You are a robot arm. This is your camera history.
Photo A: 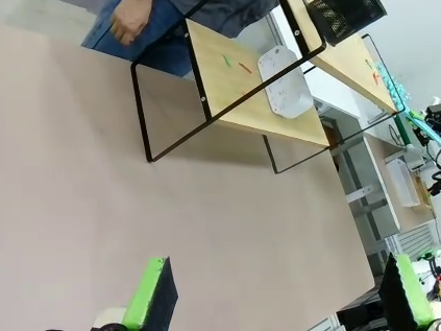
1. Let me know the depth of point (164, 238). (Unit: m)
0.610 meters.
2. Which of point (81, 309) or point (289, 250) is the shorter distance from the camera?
Point (81, 309).
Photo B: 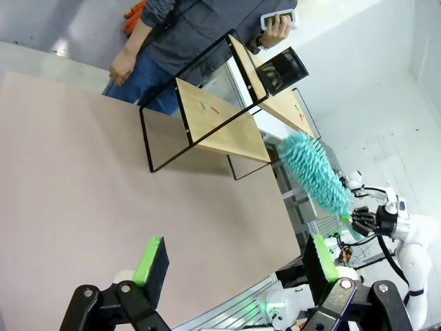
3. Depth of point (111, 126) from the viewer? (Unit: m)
0.590 meters.
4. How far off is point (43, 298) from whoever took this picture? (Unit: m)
0.306 meters.
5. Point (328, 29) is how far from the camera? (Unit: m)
1.829 meters.
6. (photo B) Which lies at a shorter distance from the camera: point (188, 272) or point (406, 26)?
Point (188, 272).
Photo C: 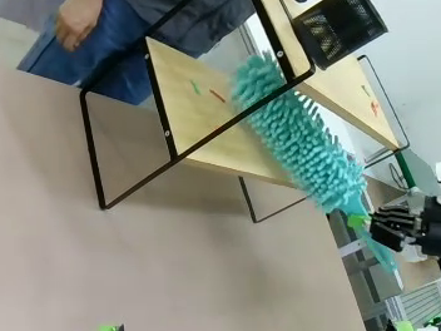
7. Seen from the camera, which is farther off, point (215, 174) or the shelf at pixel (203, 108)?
Point (215, 174).
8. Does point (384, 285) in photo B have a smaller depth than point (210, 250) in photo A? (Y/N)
Y.
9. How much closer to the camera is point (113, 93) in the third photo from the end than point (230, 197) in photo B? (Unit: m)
0.226 meters.
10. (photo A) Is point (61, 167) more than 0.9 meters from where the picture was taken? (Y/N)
N.
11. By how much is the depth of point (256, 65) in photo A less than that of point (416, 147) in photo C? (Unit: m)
2.716 meters.
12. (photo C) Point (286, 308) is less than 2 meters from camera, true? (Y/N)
Y.
